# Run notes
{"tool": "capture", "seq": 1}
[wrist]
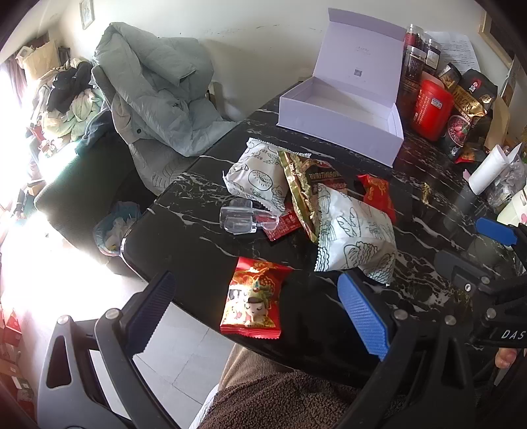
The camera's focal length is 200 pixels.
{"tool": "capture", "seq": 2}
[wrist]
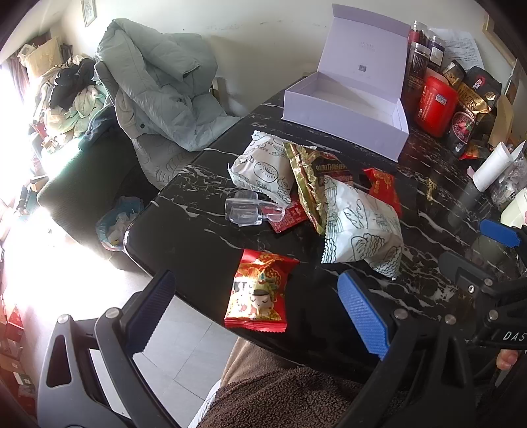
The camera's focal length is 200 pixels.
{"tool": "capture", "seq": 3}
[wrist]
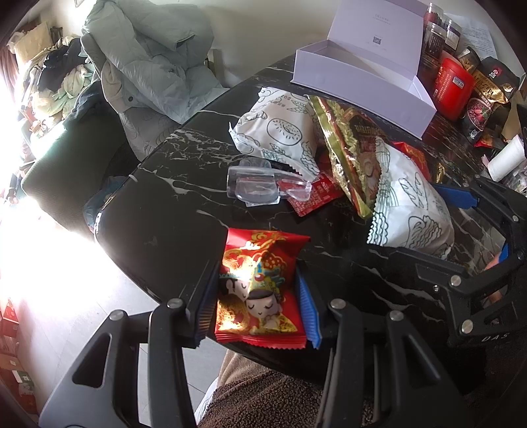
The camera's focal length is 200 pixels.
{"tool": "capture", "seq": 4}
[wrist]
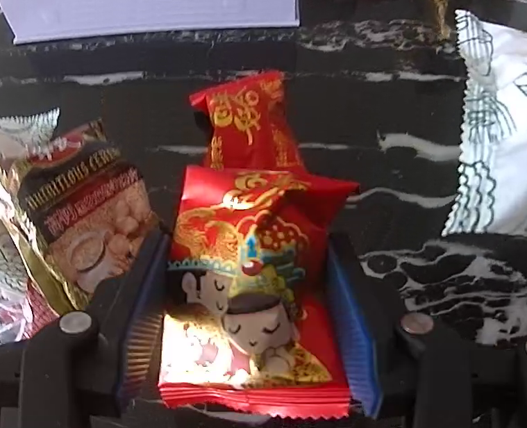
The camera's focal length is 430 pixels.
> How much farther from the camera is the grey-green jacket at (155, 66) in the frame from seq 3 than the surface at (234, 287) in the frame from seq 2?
0.29 m.
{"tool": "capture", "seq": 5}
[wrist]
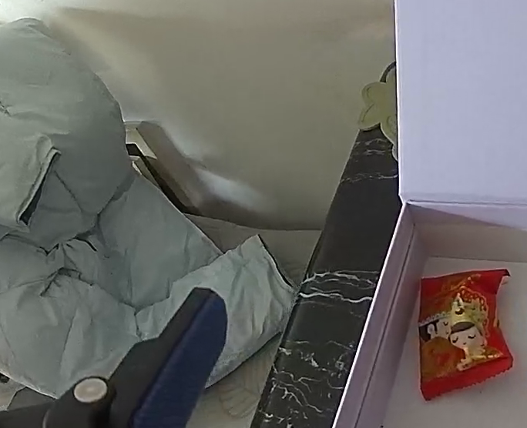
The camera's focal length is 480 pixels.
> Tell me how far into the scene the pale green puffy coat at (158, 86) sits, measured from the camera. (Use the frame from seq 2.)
0.57 m.
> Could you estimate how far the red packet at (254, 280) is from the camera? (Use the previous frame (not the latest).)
0.10 m.
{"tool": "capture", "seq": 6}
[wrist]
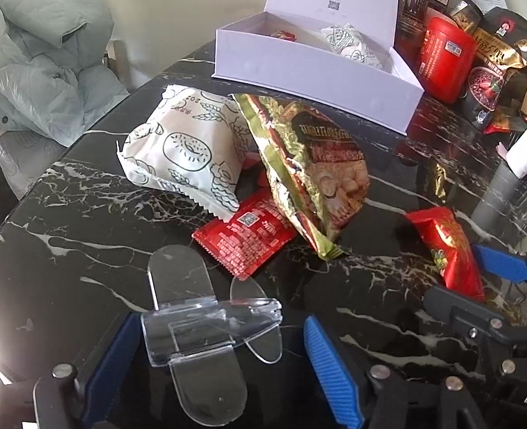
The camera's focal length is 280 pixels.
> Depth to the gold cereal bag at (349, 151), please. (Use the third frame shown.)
0.12 m.
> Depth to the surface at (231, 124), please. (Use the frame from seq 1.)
0.77 m.
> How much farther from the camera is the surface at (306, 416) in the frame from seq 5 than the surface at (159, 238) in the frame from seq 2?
0.05 m.
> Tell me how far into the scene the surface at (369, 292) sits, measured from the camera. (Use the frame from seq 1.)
0.08 m.
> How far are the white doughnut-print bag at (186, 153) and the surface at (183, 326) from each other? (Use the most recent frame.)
0.09 m.
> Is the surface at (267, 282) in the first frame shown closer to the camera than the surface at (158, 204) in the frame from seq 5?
Yep.
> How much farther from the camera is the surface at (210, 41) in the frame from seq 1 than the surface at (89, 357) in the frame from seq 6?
0.59 m.
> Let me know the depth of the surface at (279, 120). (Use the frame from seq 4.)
0.22 m.
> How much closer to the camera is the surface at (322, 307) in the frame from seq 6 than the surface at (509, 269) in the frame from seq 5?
0.12 m.
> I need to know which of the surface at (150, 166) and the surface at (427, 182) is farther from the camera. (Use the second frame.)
The surface at (150, 166).
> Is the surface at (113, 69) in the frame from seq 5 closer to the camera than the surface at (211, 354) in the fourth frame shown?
Nope.
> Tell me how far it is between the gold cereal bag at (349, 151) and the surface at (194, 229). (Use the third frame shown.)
0.12 m.
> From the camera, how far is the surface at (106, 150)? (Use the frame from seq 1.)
0.67 m.
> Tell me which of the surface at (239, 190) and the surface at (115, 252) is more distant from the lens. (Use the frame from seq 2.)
The surface at (115, 252).
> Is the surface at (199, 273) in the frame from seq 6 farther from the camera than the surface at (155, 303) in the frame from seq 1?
Yep.
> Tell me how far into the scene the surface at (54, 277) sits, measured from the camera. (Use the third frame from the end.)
0.16 m.
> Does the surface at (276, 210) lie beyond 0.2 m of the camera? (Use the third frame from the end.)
Nope.
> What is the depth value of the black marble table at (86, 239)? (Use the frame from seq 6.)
0.14 m.
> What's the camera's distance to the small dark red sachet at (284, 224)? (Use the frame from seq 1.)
0.21 m.
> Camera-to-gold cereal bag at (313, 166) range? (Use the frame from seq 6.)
0.13 m.
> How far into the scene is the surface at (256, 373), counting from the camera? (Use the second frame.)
0.28 m.
